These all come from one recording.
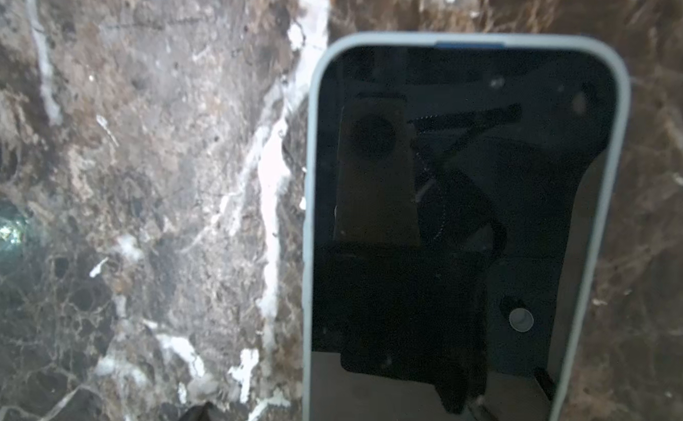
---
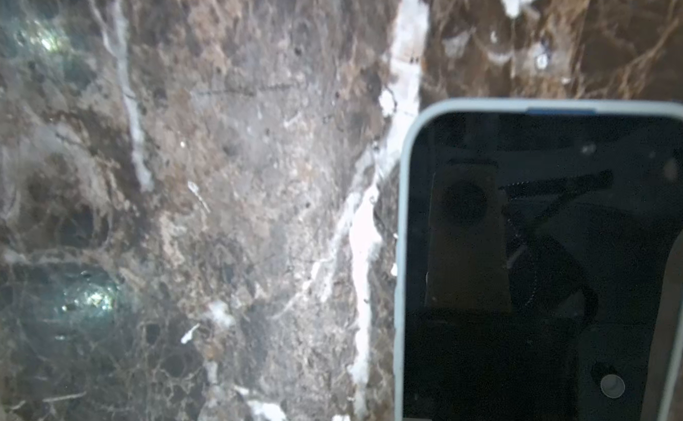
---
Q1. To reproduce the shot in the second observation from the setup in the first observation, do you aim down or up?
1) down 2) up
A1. 2

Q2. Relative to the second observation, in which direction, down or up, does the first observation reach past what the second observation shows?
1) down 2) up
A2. 1

